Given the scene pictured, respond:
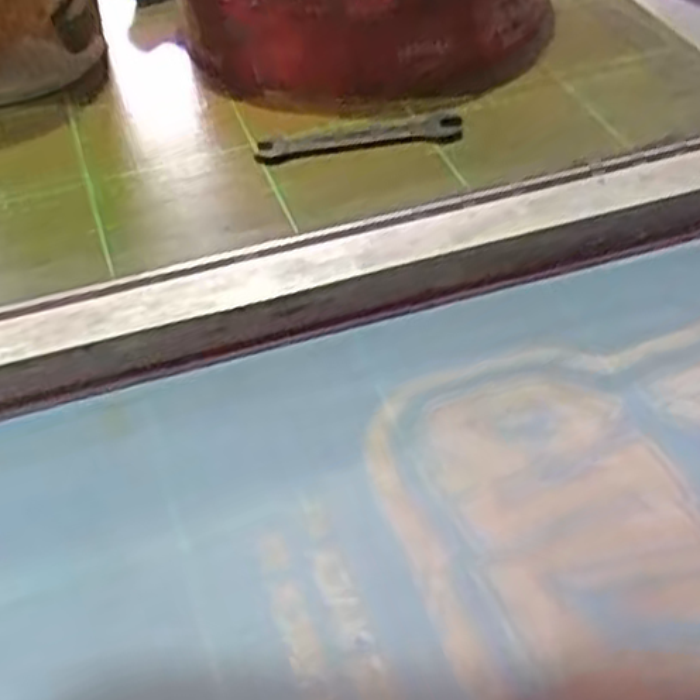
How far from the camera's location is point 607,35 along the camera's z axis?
67.7cm

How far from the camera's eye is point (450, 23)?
61.9cm

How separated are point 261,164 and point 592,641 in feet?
1.142

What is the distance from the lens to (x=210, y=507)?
15.82 inches

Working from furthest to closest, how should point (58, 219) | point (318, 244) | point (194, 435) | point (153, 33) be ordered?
point (153, 33) > point (58, 219) > point (318, 244) > point (194, 435)

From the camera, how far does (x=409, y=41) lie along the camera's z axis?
613 millimetres

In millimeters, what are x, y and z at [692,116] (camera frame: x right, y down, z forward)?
(205, -140, 602)

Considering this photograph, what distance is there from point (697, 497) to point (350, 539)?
13.9 cm

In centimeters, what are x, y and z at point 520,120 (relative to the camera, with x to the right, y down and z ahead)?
(10.4, -14.1, 61.5)

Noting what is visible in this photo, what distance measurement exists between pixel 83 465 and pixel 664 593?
24.2 centimetres

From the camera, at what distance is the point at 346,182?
1.896ft

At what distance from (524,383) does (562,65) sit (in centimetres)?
29.9

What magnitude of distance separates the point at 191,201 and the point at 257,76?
120 millimetres

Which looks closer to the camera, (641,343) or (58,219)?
(641,343)

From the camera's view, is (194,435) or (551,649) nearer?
(551,649)

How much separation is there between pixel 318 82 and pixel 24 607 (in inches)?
15.02

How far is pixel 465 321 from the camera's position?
0.480 meters

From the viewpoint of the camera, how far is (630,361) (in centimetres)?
44.9

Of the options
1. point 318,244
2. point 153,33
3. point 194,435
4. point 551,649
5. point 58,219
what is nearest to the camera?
point 551,649

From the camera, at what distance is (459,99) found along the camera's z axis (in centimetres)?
63.6

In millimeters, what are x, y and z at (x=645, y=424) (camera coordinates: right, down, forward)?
(126, 32, 423)

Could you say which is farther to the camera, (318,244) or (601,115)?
(601,115)

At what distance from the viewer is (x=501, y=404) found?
1.428 ft
